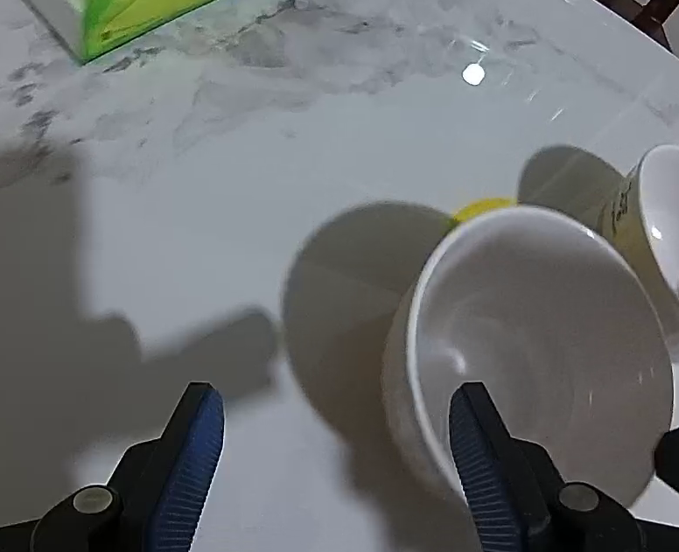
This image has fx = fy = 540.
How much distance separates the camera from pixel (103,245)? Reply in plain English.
Pixel (103,245) sits about 7.8 inches away.

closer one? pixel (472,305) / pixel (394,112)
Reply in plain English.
Pixel (472,305) is nearer the lens.

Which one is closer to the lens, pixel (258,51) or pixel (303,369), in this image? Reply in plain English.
Closer: pixel (303,369)

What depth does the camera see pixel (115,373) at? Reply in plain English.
Somewhere near 7.2 inches.

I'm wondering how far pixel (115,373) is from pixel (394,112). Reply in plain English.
7.3 inches or so.

